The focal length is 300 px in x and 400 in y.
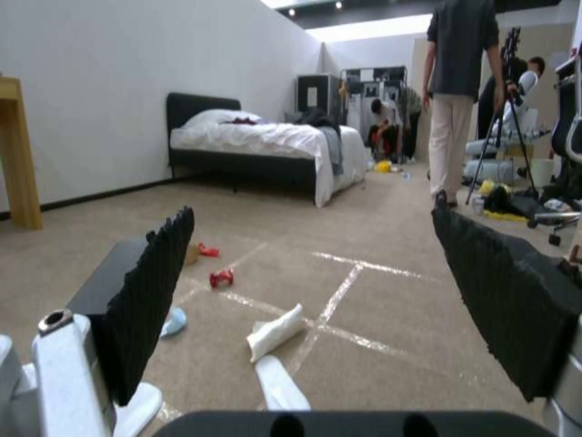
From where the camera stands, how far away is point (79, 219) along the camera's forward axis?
2345mm

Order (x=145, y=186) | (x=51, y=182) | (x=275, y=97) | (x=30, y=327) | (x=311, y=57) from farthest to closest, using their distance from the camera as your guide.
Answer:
(x=311, y=57), (x=275, y=97), (x=145, y=186), (x=51, y=182), (x=30, y=327)

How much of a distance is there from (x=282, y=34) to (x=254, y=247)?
488.4cm

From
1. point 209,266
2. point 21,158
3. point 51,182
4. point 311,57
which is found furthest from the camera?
point 311,57

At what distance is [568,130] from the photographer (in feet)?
6.507

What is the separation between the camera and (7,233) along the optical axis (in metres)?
2.017

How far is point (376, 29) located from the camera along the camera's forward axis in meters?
6.913

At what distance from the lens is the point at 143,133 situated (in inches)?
130.65

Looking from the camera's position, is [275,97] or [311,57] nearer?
[275,97]

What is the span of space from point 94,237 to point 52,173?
3.200ft

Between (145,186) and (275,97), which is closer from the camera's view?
(145,186)

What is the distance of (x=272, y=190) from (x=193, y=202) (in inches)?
35.56

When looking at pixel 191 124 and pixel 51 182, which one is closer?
pixel 51 182

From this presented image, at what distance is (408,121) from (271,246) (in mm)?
4806

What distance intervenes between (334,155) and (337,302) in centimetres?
179.0

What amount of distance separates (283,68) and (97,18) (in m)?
3.674

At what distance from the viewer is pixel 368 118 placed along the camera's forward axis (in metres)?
5.891

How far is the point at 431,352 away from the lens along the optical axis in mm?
1022

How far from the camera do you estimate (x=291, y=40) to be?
20.297 feet

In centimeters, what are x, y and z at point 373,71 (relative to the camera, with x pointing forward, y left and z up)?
(583.0, -160.8, 215.0)

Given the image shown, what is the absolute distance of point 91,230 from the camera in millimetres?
2120

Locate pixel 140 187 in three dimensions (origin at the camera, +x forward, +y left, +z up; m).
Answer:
(3.311, 1.702, 0.246)

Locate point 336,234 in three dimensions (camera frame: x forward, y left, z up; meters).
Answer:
(2.115, -0.318, -0.096)
